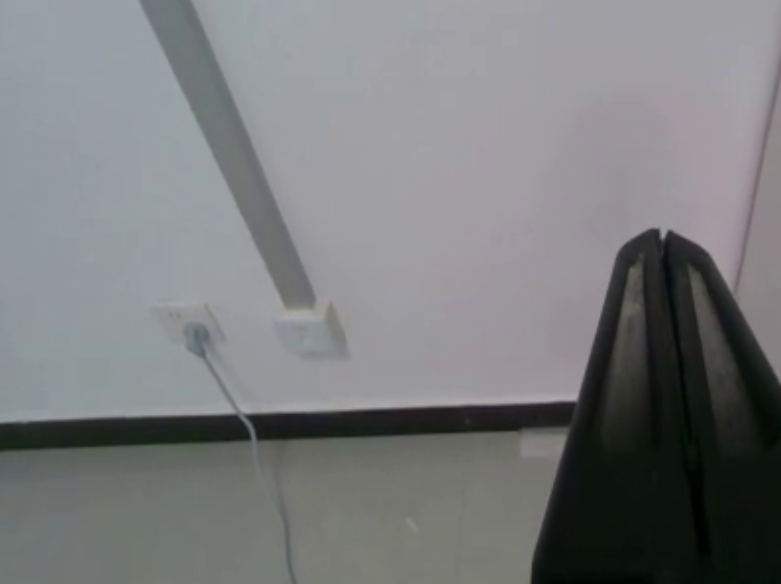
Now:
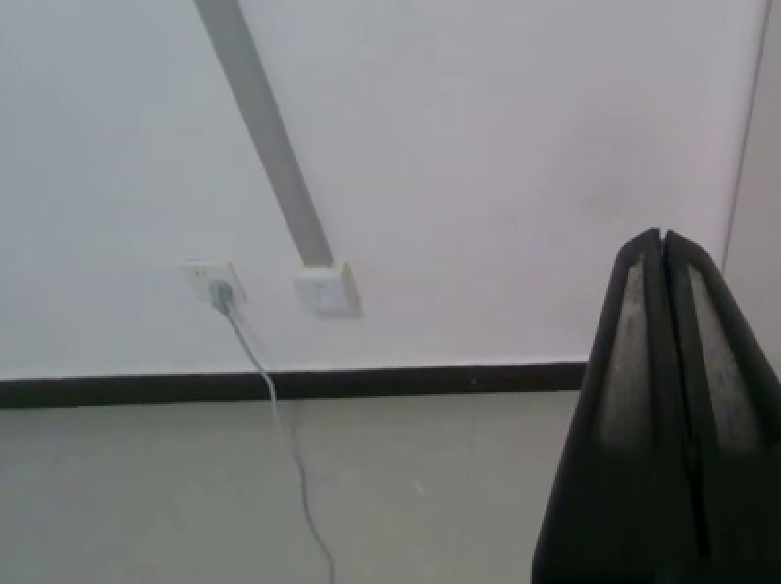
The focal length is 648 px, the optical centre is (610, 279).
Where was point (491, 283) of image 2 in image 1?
[485, 323]
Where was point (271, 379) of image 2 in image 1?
[251, 420]
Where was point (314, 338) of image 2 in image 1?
[297, 378]
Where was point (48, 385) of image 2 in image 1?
[14, 426]
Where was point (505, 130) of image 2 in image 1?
[498, 166]
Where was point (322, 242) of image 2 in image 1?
[304, 281]
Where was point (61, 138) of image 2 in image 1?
[15, 175]
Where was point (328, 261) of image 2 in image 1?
[311, 302]
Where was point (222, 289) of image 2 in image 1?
[198, 331]
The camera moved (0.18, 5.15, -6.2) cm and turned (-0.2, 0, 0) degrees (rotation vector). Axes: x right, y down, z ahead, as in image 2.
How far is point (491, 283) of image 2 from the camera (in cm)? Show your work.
Match in image 1: (485, 323)
Lens distortion: small
With the camera's turn undone = (485, 323) rotated by (0.2, 0, 0) degrees = (485, 321)
Parallax in y = 321 - 283 = 38 px
Pixels from centre = 321 - 279 = 42 px
Depth = (focal length · move down - pixels from centre · move ahead) / parallax = (648 · 5.15 - 42 · (-6.2)) / 38 = (3337.2 - (-260.4)) / 38 = 3597.6 / 38 = 94.7 cm
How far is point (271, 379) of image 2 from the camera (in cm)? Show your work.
Match in image 1: (251, 420)
Lens distortion: small
With the camera's turn undone = (251, 420) rotated by (0.2, 0, 0) degrees = (251, 418)
Parallax in y = 418 - 379 = 39 px
Pixels from centre = 418 - 279 = 139 px
Depth = (focal length · move down - pixels from centre · move ahead) / parallax = (648 · 5.15 - 139 · (-6.2)) / 39 = (3337.2 - (-861.8)) / 39 = 4199 / 39 = 107.7 cm
